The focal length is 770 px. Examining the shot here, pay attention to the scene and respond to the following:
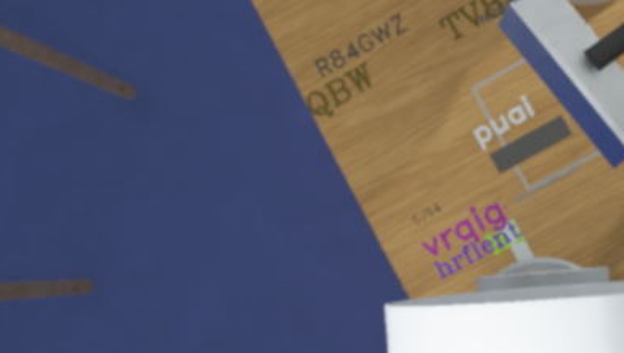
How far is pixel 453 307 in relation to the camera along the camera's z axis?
20.1 centimetres

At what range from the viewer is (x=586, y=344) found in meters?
0.18

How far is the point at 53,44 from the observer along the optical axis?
1.61 metres

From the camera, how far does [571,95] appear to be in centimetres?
34.8

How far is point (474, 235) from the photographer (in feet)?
2.36
